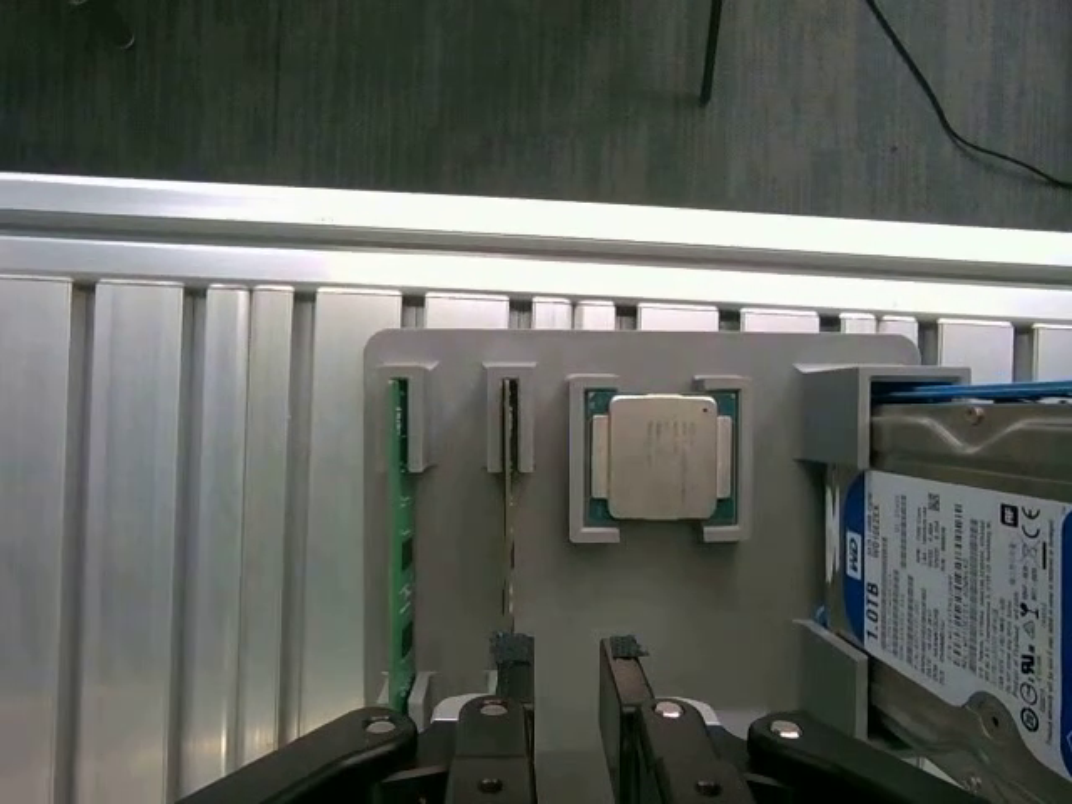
Query: so where's the hard drive relative to the camera? x, y, z please, in cm, axes x forward, y left, z up.
Result: [17.6, -11.1, -3.4]
Query: Relative to the camera, where is the square silver processor? Axes are x forward, y left, z up; units are cm.
Result: [22.8, -4.5, -0.9]
